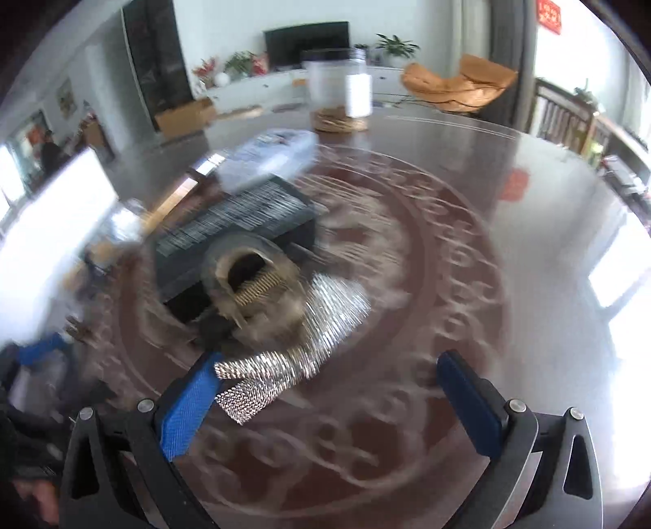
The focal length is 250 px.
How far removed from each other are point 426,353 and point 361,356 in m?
0.03

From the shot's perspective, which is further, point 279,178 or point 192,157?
point 192,157

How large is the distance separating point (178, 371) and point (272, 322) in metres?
0.07

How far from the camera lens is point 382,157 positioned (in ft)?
0.77

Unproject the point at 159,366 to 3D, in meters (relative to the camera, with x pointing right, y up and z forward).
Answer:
(-0.099, -0.050, 0.115)

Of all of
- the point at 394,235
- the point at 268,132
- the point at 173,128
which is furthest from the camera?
the point at 173,128

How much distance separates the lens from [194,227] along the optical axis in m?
0.13

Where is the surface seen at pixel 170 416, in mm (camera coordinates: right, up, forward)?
(-50, -43, 59)

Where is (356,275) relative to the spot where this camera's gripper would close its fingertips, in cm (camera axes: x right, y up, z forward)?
(1.4, 3.9, 1.6)

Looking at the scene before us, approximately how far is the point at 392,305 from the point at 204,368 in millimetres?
98

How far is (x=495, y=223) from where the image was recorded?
0.17m

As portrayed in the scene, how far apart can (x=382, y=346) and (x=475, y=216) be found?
0.14 meters

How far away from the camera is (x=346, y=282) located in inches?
5.57

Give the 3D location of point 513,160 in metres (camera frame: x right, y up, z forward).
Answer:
(0.246, 0.159, 0.240)

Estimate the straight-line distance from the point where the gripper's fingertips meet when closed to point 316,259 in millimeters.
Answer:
54

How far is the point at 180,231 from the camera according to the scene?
129 millimetres

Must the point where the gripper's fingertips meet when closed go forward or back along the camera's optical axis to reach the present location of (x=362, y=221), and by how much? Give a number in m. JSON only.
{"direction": "forward", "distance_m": 0.044}

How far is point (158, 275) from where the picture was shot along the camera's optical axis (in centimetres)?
11.0

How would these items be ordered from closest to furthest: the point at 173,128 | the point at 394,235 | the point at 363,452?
the point at 363,452 → the point at 394,235 → the point at 173,128

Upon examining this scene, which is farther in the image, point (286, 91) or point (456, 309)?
point (286, 91)

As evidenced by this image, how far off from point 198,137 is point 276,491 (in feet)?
1.64

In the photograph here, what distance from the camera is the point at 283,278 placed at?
0.375 ft

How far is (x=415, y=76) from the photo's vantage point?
4.379ft

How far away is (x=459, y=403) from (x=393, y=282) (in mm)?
77

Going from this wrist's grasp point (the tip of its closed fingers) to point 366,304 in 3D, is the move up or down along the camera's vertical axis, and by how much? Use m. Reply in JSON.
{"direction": "up", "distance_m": 0.024}

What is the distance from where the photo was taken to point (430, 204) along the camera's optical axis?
18.2 cm
